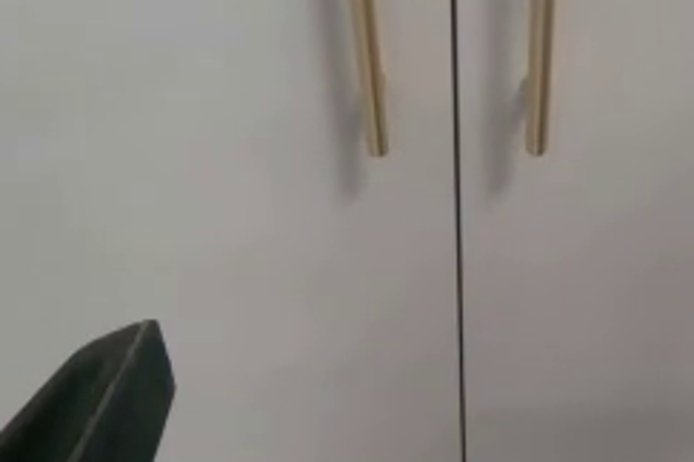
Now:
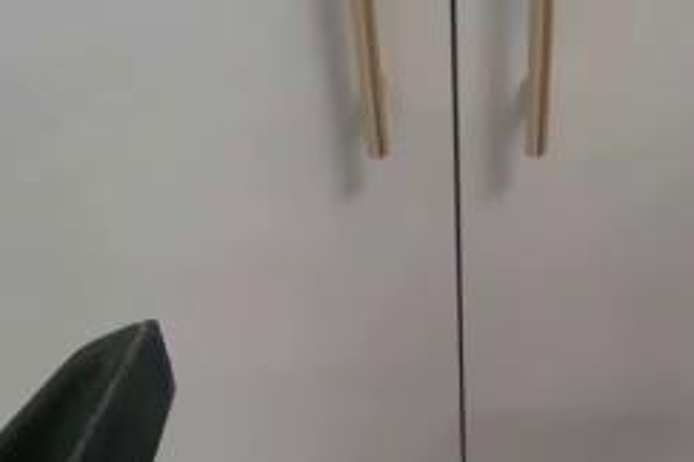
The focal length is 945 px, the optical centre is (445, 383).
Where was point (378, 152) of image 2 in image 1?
[378, 151]
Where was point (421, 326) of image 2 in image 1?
[421, 325]
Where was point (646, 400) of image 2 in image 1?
[647, 399]
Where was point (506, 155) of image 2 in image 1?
[507, 154]
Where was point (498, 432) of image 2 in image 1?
[498, 431]
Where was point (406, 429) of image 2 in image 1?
[407, 428]
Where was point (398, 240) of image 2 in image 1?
[398, 240]
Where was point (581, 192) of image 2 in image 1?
[581, 191]
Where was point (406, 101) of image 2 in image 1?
[407, 100]
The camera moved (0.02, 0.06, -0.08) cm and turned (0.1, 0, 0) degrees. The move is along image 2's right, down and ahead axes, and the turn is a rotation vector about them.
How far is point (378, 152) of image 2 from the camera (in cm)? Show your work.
In image 1: (378, 151)
Lens distortion: small
Without the rotation = (378, 151) rotated by (-0.1, 0, 0) degrees = (378, 153)
Shift in y = 153 - 152 = 1 px, too small to triangulate
Estimated depth ≈ 46.2 cm
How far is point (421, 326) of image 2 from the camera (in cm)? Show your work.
In image 1: (421, 325)
Lens distortion: small
Without the rotation = (421, 325) rotated by (-0.1, 0, 0) degrees = (421, 327)
Shift in y = 327 - 326 = 1 px, too small to triangulate
Estimated depth ≈ 57.7 cm
